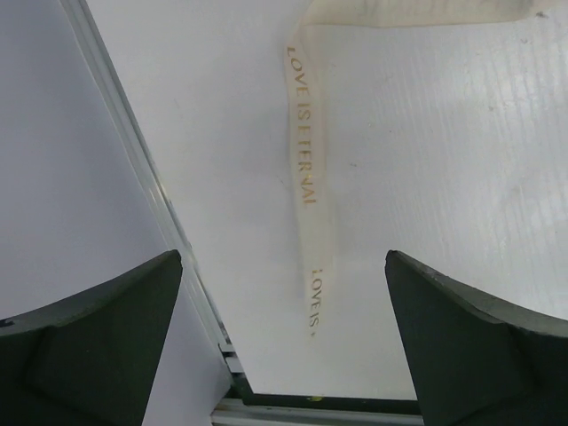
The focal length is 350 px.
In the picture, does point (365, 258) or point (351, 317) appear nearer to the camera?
point (365, 258)

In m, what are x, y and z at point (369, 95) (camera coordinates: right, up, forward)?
(0.055, 0.081, 0.229)

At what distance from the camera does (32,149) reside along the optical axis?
294 mm

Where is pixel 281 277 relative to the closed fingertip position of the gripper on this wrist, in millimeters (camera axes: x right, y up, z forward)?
(-2, -35, 162)

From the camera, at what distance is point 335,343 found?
31.6 cm

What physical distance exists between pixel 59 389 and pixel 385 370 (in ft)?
0.950

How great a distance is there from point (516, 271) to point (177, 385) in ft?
1.163

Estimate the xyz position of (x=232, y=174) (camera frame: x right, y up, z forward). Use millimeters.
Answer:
(-45, 37, 292)

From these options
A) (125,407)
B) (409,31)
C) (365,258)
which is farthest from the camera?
(365,258)

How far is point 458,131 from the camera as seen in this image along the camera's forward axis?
0.714ft

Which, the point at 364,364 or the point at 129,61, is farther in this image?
the point at 364,364

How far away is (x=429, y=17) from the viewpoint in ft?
0.661

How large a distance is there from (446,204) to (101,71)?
0.323 meters

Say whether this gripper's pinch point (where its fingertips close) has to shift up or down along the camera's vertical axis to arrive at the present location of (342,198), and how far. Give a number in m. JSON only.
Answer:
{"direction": "up", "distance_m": 0.032}

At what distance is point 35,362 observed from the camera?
64 mm

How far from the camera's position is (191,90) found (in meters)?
0.277

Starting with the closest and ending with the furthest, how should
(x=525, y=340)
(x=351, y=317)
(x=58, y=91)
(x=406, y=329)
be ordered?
(x=525, y=340) < (x=406, y=329) < (x=351, y=317) < (x=58, y=91)

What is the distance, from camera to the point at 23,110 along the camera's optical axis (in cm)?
29.3

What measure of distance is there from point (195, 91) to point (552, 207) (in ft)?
0.861

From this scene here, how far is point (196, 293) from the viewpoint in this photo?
1.248ft

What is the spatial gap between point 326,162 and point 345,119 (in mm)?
34

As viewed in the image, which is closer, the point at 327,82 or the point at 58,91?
the point at 327,82

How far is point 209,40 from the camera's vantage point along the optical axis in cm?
25.6

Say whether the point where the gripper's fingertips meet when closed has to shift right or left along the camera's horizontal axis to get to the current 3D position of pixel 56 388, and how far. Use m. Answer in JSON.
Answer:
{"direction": "left", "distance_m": 0.045}

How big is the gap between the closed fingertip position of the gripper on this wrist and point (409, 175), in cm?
13.2

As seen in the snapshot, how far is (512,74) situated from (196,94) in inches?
8.54

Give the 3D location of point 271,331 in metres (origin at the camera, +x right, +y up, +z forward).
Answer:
(-0.015, -0.111, 0.341)
